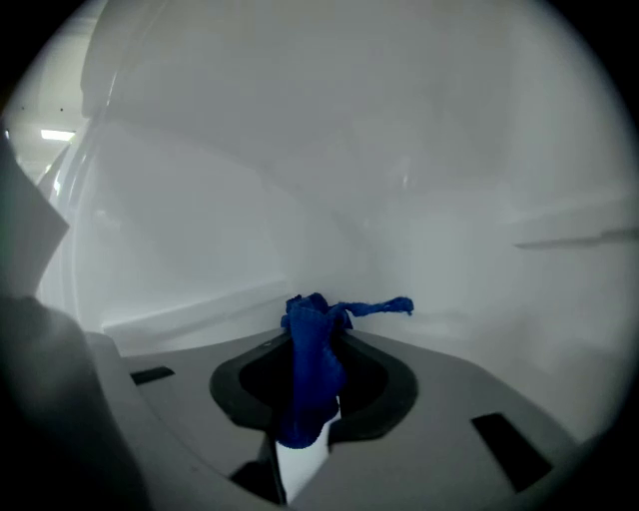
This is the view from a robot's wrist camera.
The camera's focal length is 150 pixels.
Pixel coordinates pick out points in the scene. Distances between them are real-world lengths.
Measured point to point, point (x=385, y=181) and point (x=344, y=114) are 75 mm apart.
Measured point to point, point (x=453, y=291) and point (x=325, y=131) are 174 mm apart.
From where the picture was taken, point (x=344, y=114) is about 107 mm away.
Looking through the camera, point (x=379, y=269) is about 117 mm away.
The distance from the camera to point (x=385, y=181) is 107 mm.
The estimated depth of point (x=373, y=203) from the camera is 114 mm.
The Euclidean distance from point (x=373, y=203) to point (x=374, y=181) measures 18 mm.
